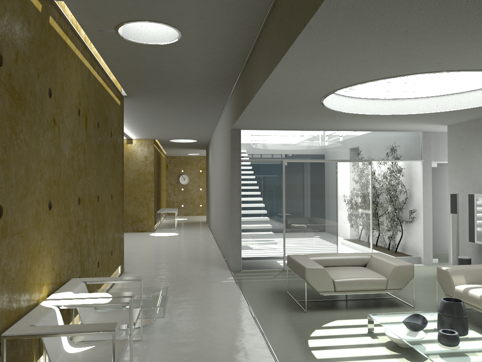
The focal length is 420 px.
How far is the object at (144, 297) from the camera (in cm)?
486.2
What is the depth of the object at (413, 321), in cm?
406.1
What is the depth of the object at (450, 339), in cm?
369.1
